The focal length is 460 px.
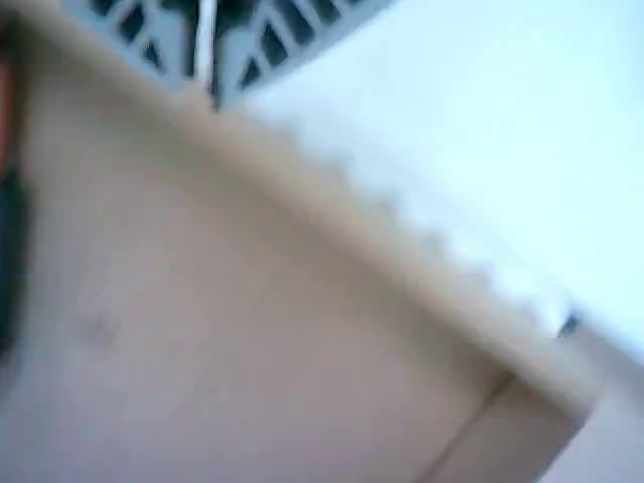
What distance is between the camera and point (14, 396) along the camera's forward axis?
0.777 ft

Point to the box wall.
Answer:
(332, 215)

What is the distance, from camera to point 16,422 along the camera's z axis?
23.3 cm

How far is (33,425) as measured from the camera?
0.23 m
